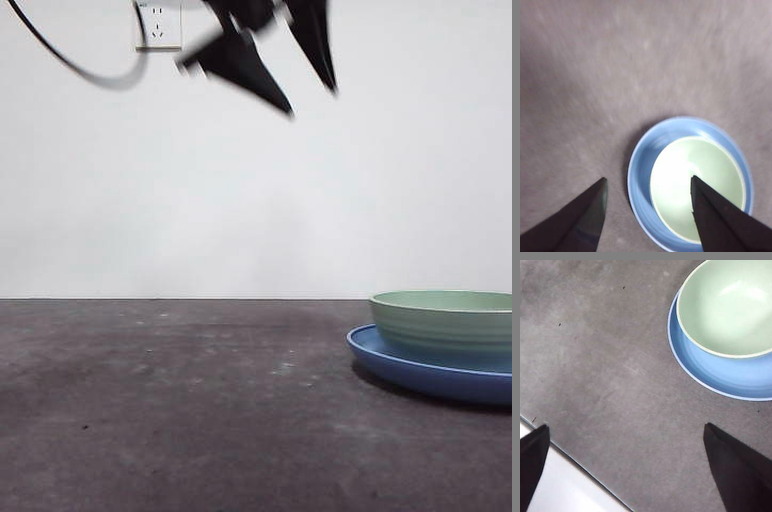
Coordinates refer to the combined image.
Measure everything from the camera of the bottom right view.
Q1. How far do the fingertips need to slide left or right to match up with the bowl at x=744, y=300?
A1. 15.6 centimeters to the right.

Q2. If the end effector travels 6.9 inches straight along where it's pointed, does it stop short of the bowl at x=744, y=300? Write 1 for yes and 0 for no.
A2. 1

